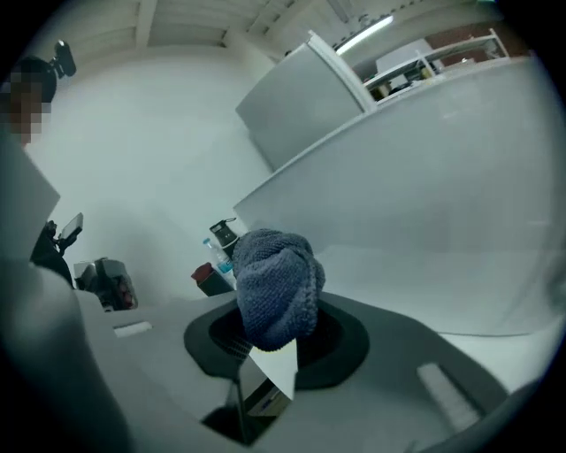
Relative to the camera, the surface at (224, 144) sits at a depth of 65.0 cm.
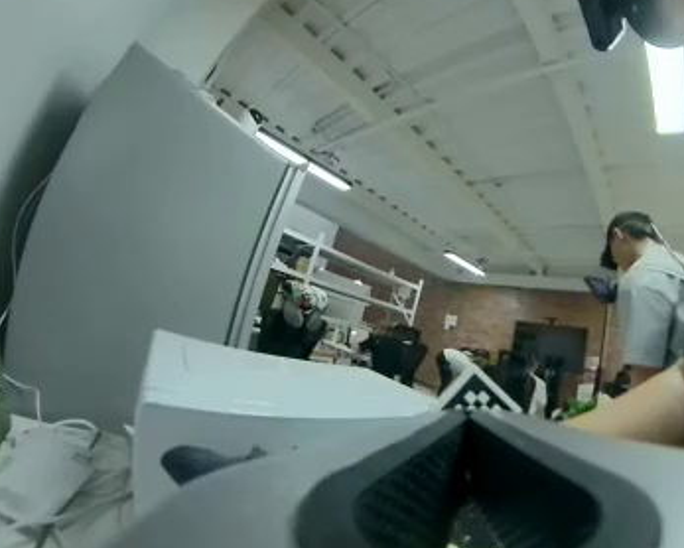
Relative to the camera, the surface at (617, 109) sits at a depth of 127.1 cm.
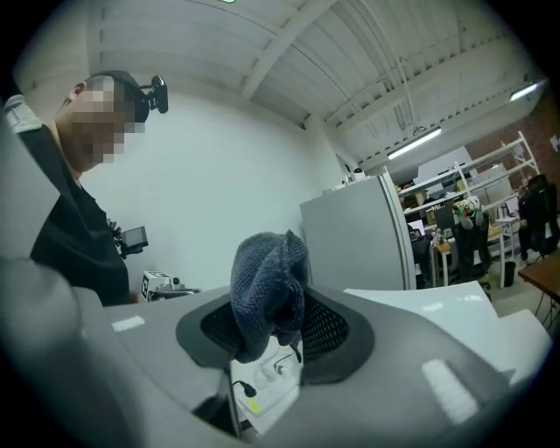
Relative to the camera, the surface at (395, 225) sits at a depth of 51.0 cm.
